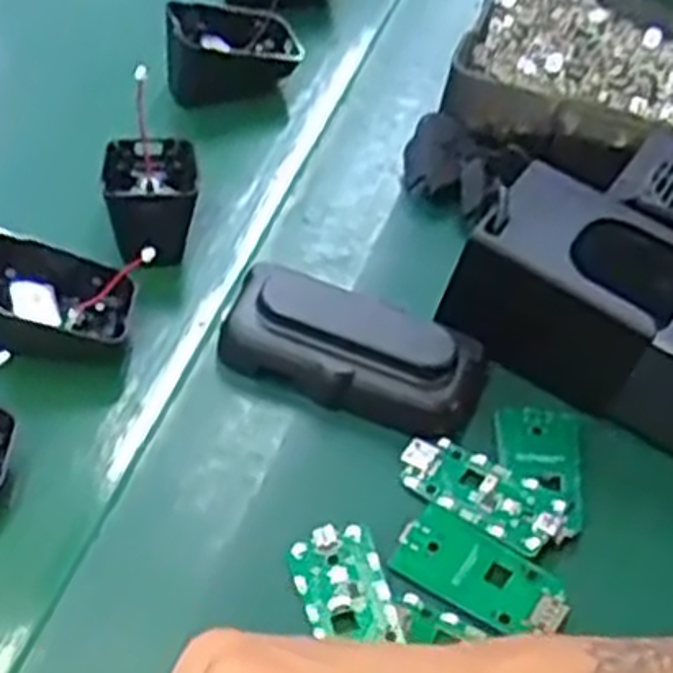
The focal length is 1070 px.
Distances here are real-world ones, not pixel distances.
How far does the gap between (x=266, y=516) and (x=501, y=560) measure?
3.55 inches

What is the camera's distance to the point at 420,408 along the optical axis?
17.51 inches

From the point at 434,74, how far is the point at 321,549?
309mm

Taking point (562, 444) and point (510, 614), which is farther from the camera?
point (562, 444)

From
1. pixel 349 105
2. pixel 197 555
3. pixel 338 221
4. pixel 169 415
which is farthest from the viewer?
pixel 349 105

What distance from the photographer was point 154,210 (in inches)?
19.19

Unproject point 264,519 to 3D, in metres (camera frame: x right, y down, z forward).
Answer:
(-0.028, 0.071, 0.413)

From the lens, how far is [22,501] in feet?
1.36

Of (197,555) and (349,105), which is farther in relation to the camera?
(349,105)

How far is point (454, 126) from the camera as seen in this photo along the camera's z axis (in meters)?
0.54

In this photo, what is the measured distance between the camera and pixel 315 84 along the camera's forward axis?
61.6cm

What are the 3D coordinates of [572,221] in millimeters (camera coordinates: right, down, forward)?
(92, -43, 463)

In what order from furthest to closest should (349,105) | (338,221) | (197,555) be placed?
(349,105), (338,221), (197,555)

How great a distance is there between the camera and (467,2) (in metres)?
0.66

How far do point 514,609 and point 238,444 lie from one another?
0.412ft

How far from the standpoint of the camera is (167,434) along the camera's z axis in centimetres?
42.7

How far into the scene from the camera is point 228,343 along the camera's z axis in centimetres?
45.6

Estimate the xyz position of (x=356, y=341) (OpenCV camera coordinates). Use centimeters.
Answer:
(0.7, 0.3, 44.5)

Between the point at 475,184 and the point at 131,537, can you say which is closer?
the point at 131,537

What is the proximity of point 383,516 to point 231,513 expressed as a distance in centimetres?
5.9

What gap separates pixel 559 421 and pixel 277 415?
11.4 cm

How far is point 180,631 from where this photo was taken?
1.209ft

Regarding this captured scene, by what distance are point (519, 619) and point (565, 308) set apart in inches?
4.96
